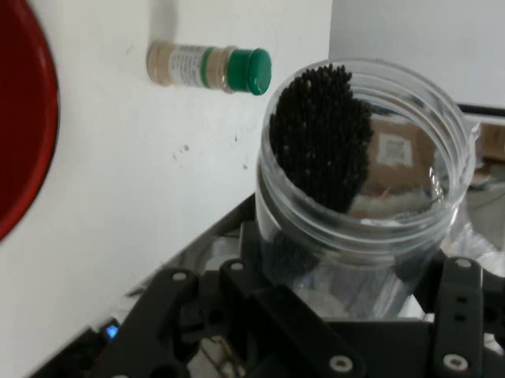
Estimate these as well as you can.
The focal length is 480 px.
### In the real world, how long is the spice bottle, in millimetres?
105

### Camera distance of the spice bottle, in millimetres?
370

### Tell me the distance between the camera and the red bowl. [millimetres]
255

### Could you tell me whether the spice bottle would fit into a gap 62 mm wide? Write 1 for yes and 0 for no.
1

